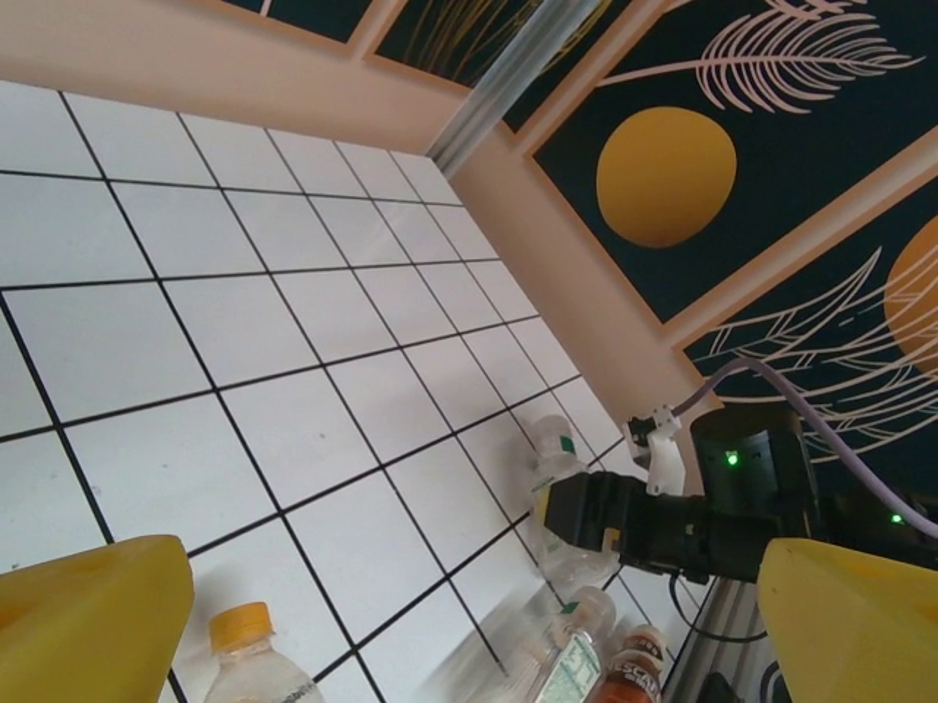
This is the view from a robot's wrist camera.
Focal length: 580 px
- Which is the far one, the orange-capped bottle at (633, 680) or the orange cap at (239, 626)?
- That's the orange-capped bottle.
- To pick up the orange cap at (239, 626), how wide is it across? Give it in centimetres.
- I'd put it at 2.0 centimetres.
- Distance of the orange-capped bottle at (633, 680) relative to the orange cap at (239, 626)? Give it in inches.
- It's about 11.8 inches.
